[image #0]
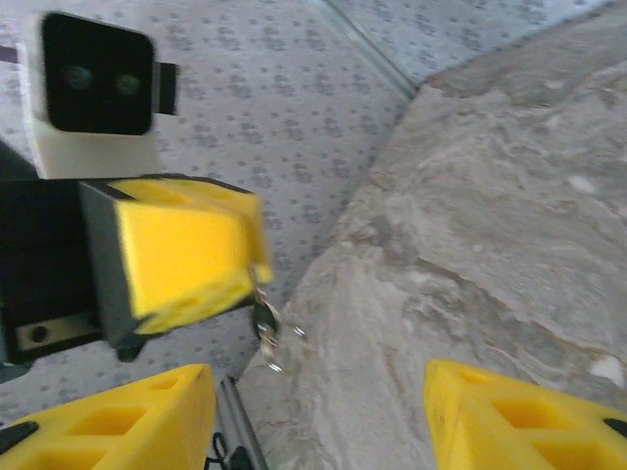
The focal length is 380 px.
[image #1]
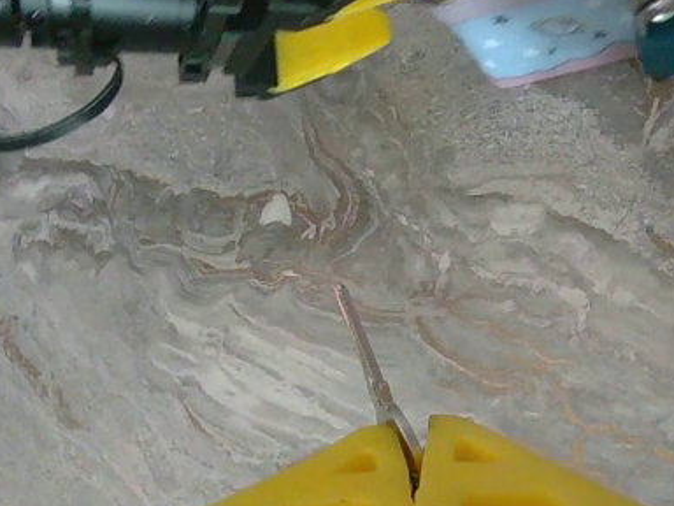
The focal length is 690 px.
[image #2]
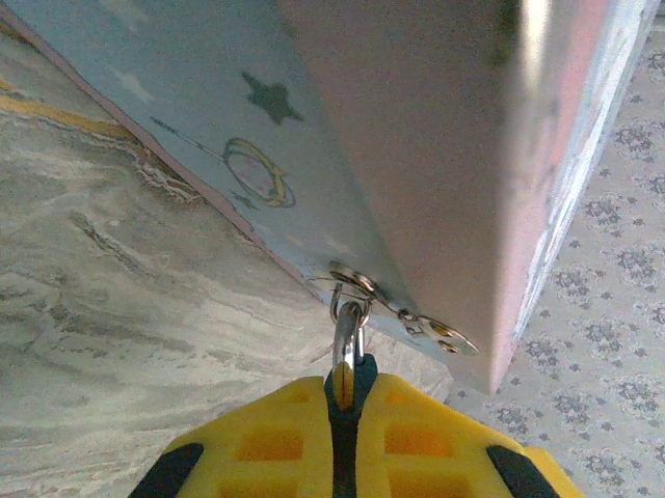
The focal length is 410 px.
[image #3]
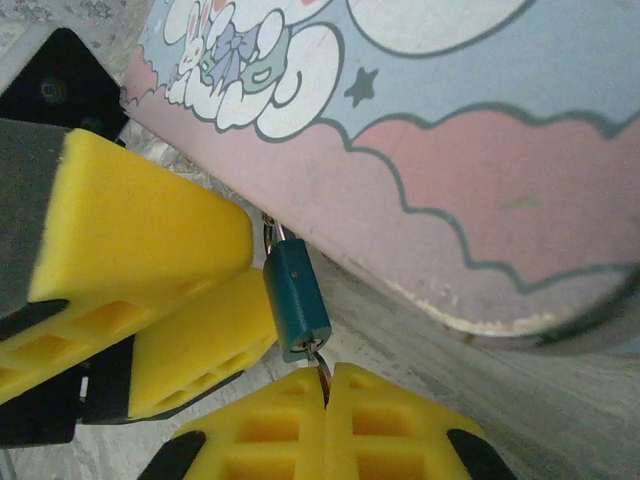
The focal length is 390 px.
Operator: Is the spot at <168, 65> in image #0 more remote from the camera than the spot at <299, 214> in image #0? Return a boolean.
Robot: false
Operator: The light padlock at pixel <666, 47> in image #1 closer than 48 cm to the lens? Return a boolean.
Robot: true
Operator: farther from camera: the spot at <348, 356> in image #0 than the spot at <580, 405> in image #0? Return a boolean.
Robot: true
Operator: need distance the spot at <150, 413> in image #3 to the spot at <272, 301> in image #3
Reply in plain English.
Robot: That's roughly 6 cm.
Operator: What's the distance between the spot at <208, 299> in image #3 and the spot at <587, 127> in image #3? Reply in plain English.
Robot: Around 12 cm, point to point.
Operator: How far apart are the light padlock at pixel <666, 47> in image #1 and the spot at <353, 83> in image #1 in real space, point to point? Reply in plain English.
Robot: ~17 cm
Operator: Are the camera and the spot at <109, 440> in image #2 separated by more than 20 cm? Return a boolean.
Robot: false
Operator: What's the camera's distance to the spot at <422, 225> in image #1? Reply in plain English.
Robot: I'd say 32 cm.
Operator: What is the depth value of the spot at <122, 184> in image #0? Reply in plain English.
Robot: 13 cm, roughly.
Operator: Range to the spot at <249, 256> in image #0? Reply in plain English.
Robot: The spot at <249, 256> in image #0 sits about 11 cm away.
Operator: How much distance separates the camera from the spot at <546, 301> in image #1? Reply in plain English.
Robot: Depth: 27 cm.
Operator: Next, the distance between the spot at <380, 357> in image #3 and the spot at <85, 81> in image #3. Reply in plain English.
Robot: That's roughly 14 cm.
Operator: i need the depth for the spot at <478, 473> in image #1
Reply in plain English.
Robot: Somewhere near 8 cm.
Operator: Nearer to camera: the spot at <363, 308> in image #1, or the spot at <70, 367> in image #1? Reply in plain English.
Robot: Should be the spot at <363, 308> in image #1.
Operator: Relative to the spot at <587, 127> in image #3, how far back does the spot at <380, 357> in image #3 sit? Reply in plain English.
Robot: Just about 9 cm.
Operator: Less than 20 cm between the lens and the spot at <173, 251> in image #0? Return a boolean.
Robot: true
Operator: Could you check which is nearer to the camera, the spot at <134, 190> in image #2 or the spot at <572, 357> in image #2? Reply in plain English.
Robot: It's the spot at <134, 190> in image #2.
